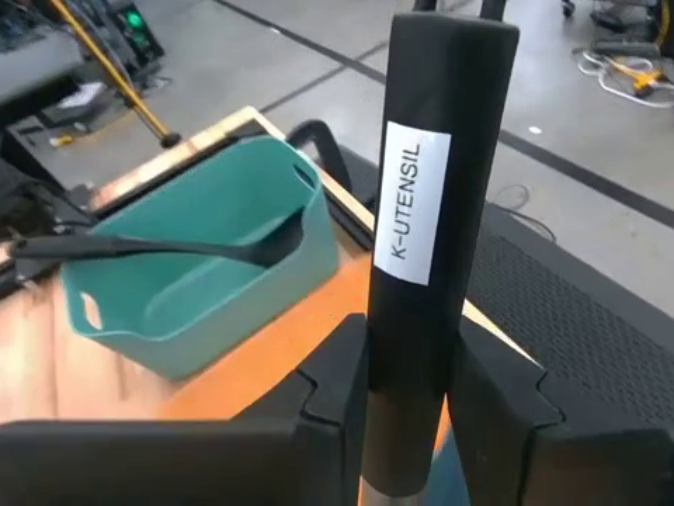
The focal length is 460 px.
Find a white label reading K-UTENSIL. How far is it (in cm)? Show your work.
Position in the image: (417, 148)
Endpoints: (396, 276), (419, 129)
Size in pixels = sqrt((419 - 396)**2 + (276 - 129)**2) = 149 px
Physical size ~ 2.7 cm
Distance = focal length * physical size / size in pixels = 460 * 2.7 / 149 = 8.3 cm
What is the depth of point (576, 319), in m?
0.585
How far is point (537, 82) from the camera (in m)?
2.236
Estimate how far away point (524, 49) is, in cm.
248.2
